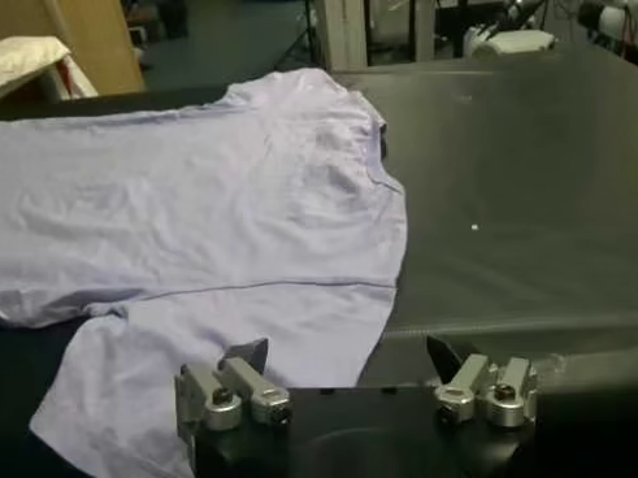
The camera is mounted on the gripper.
**Question:** How much distance separates the camera from the spot at (112, 139)? Answer in m.
**Answer:** Approximately 0.562 meters

**Question:** Camera distance of the spot at (512, 303)? Answer in m.
**Answer:** Approximately 0.280 meters

**Question:** How much more remote from the camera is the spot at (99, 26) than the spot at (29, 316)? Answer in m.
**Answer:** Approximately 1.987 meters

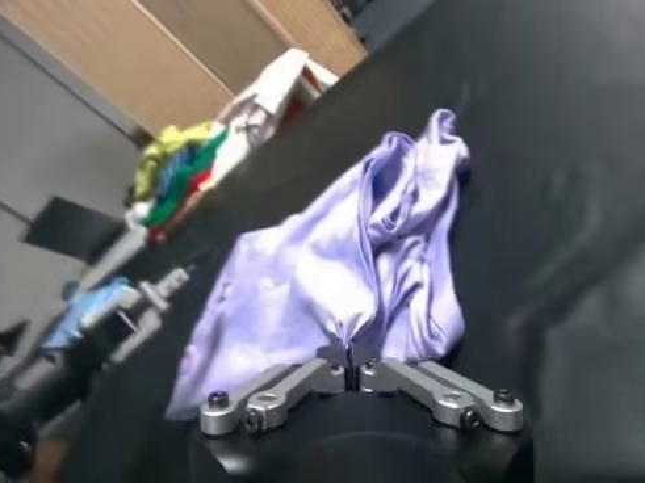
**Question:** How much distance separates the camera from the spot at (28, 88)? Answer in m.
**Answer:** Approximately 3.898 meters

**Question:** Camera distance of the spot at (449, 221)? Answer in m.
**Answer:** Approximately 0.271 meters

**Question:** How much more remote from the camera is the spot at (72, 62) than the spot at (603, 347)? Answer in m.
**Answer:** Approximately 2.094 meters

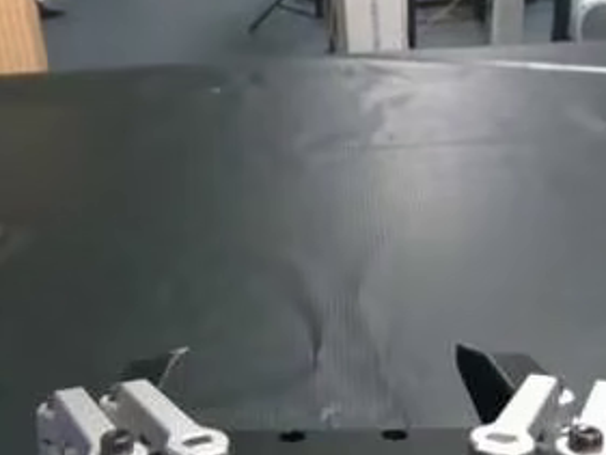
**Question:** How much distance separates the camera from the spot at (591, 274)? Answer in m.
**Answer:** Approximately 0.335 meters

**Question:** Camera distance of the spot at (89, 52)? Answer in m.
**Answer:** Approximately 3.318 meters

**Question:** How much more remote from the camera is the spot at (193, 1) than the spot at (14, 346)? Answer in m.
**Answer:** Approximately 3.638 meters

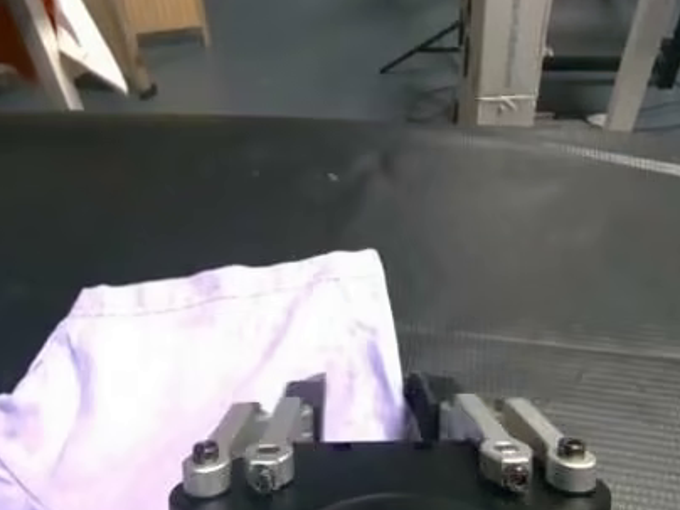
**Question:** How much distance separates the camera from the spot at (579, 175)? Answer in m.
**Answer:** Approximately 0.325 meters

**Question:** Camera distance of the spot at (295, 108)? Answer in m.
**Answer:** Approximately 2.092 meters

